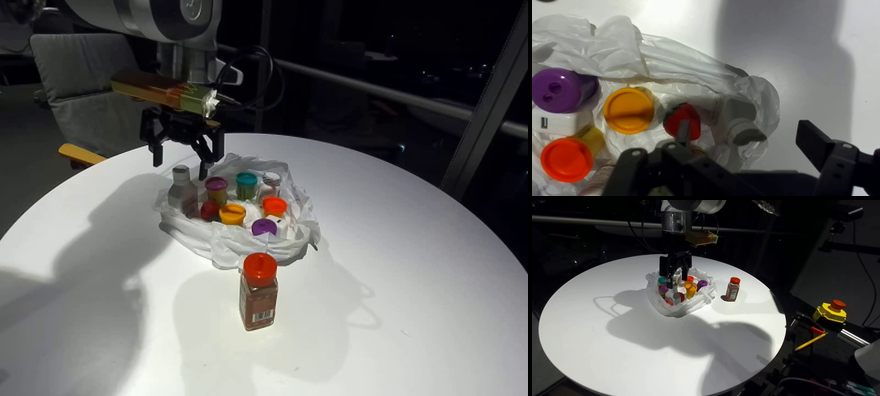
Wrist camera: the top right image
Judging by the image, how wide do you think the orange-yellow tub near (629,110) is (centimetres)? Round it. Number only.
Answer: 5
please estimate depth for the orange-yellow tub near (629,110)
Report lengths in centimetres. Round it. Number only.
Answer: 21
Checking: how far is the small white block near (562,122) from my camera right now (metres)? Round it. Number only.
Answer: 0.21
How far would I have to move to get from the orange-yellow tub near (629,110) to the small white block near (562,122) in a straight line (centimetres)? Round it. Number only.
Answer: 7
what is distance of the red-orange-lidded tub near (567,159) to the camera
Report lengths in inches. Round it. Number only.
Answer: 9
